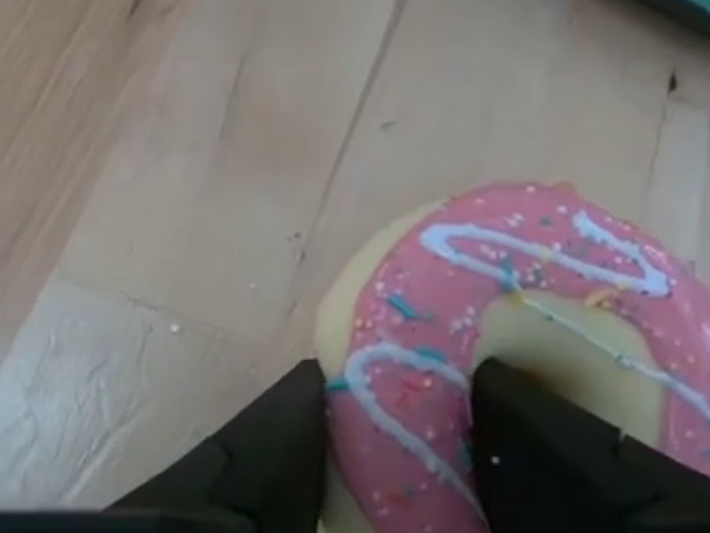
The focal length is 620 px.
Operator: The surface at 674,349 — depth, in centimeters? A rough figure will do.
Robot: about 10 cm
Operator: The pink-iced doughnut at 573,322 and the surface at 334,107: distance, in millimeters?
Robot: about 71 mm
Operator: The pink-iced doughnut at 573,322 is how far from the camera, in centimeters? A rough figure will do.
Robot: about 10 cm
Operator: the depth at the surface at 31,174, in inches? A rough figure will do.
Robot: about 5 in
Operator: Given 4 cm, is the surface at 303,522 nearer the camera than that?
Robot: no
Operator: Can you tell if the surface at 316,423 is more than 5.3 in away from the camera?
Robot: no
